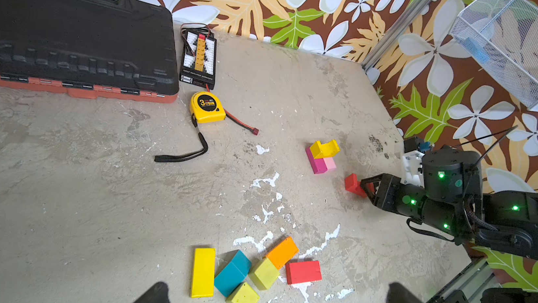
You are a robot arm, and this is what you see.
If the yellow brick at pixel (205, 253) is pushed straight away from the orange block at pixel (286, 249), which way does the yellow brick at pixel (205, 253) slide in the image, right or left? Left.
From the camera's view, to sweep the teal block at pixel (231, 275) away from the gripper, do you sweep to the right? No.
To crop this photo so the orange block at pixel (286, 249) stays in but the yellow brick at pixel (205, 253) is cut off, which side should I trim from, left or right? Left.
